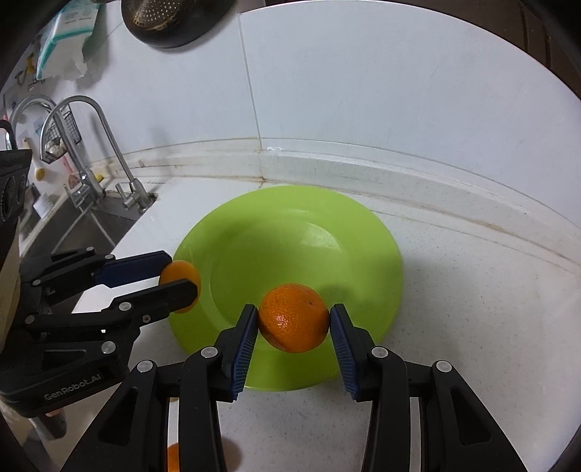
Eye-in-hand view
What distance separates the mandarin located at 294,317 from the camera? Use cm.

10.7 centimeters

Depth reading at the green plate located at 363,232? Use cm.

21.2 centimeters

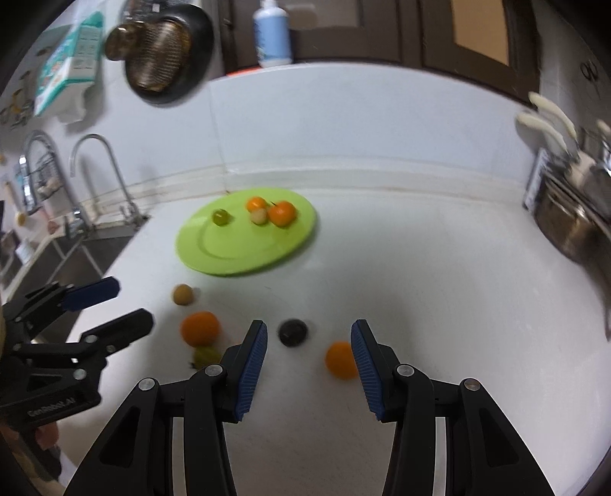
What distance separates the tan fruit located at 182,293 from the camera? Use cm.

24.7 centimeters

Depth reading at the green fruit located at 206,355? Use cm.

18.8 centimeters

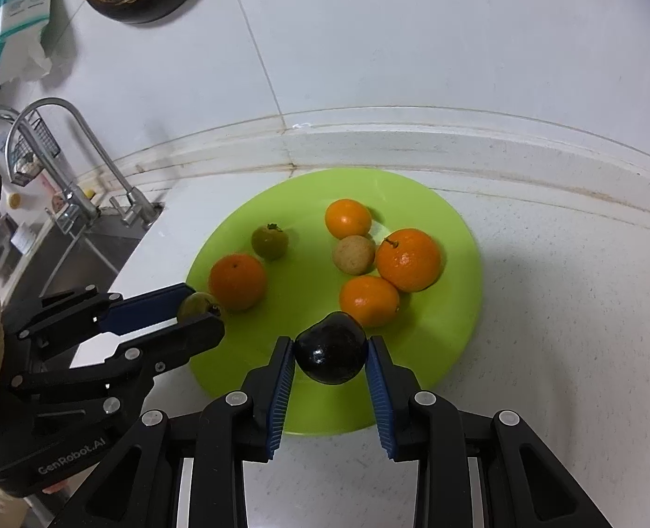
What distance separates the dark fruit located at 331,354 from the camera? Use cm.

10.5 centimeters

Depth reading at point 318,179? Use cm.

25.7 centimeters

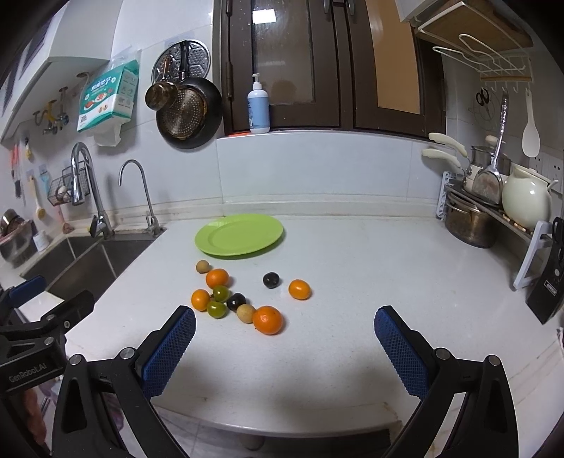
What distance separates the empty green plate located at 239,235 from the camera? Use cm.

53.9 centimeters

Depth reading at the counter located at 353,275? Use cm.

38.9 centimeters

